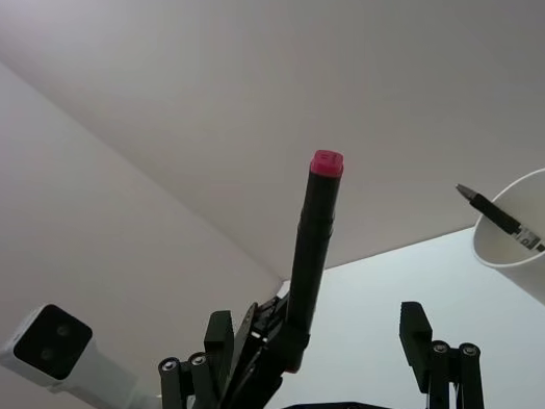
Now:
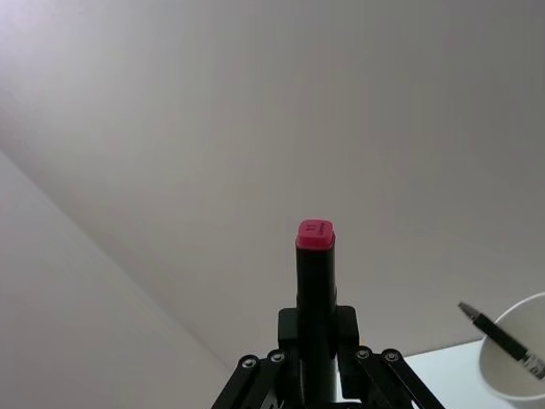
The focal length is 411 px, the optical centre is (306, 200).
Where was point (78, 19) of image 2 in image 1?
out of view
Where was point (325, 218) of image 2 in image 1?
[327, 116]
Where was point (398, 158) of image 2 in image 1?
[395, 46]
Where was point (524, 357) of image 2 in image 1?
[517, 231]
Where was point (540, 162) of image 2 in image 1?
[542, 36]
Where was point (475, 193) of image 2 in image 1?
[476, 75]
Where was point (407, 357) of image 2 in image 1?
[417, 244]
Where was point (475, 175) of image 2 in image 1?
[475, 56]
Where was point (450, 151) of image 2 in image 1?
[448, 33]
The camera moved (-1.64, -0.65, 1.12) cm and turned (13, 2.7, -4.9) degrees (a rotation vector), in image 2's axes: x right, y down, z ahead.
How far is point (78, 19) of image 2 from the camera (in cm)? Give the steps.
Match in image 1: out of view, so can't triangulate
Depth ~ 49.9 cm
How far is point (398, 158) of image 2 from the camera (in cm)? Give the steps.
Match in image 1: (395, 46)
Lens distortion: small
With the camera's turn undone = (395, 46) rotated by (-13, -2.7, 4.9) degrees = (379, 153)
Shift in x = 379 - 398 = -19 px
Pixels from centre = 379 - 306 = 73 px
Depth = (focal length * move right - pixels from centre * move ahead) / shift = (411 * (-1.64) - 73 * 1.12) / (-19) = (-674.04 - 81.76) / (-19) = -755.8 / (-19) = 39.8 cm
